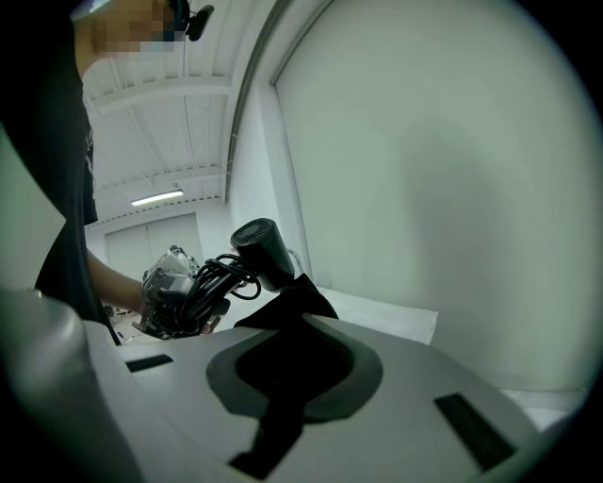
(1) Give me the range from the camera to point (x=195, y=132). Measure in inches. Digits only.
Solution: 57.2
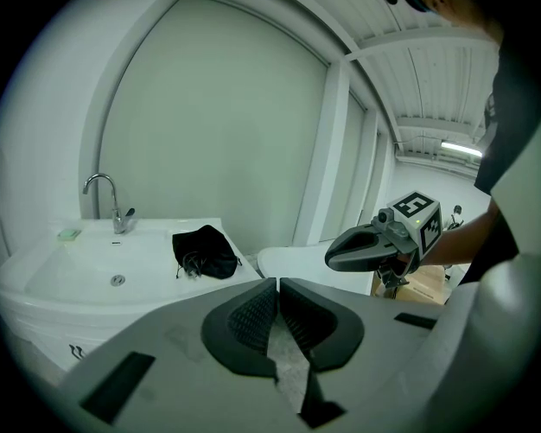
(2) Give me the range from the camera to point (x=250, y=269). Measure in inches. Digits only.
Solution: 16.3
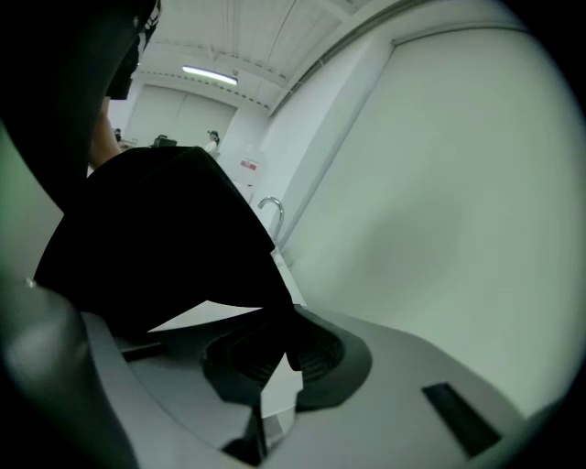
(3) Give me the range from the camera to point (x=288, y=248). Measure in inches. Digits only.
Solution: 32.8
